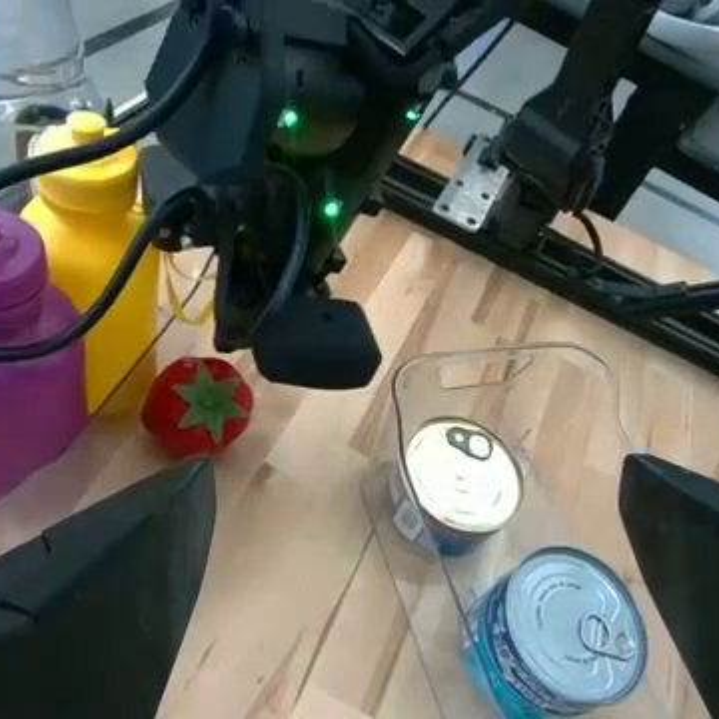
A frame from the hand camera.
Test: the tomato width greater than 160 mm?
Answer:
No
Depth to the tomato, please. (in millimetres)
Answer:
387 mm or so.
